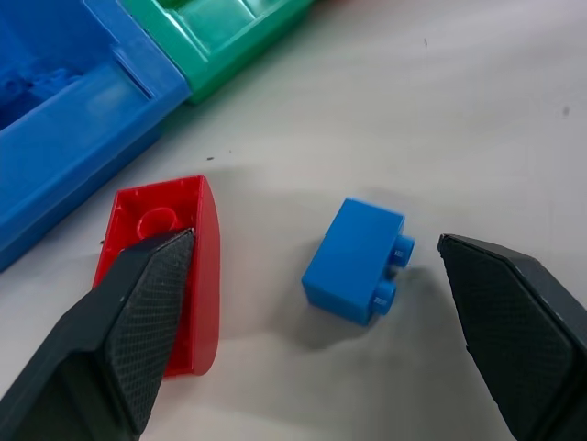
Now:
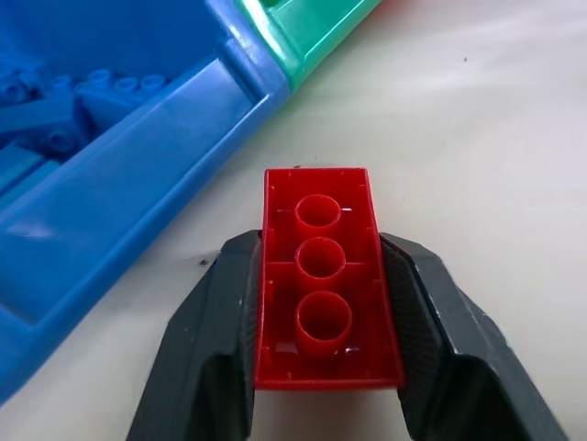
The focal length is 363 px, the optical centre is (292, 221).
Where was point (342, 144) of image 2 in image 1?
[267, 133]
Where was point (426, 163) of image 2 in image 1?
[333, 152]
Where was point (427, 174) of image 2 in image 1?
[327, 163]
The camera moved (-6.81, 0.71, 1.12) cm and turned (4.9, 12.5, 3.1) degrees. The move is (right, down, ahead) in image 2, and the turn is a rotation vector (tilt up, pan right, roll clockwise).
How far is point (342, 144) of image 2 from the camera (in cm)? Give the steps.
Same point in image 1: (267, 133)
Lens distortion: small
Corrected for the turn = (267, 133) rotated by (-4.9, -12.5, -3.1) degrees = (182, 166)
Disparity in x = 182 − 342 = -160 px
Pixels from centre = 182 − 292 = -110 px
Depth = (focal length × move right − pixels from centre × move ahead) / disparity = (363 × (-6.81) − (-110) × 1.12) / (-160) = (-2472.03 − (-123.2)) / (-160) = -2348.83 / (-160) = 14.7 cm
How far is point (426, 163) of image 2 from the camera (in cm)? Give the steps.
Same point in image 1: (333, 152)
Lens distortion: small
Corrected for the turn = (333, 152) rotated by (-4.9, -12.5, -3.1) degrees = (251, 184)
Disparity in x = 251 − 426 = -175 px
Pixels from centre = 251 − 292 = -41 px
Depth = (focal length × move right − pixels from centre × move ahead) / disparity = (363 × (-6.81) − (-41) × 1.12) / (-175) = (-2472.03 − (-45.92)) / (-175) = -2426.11 / (-175) = 13.9 cm
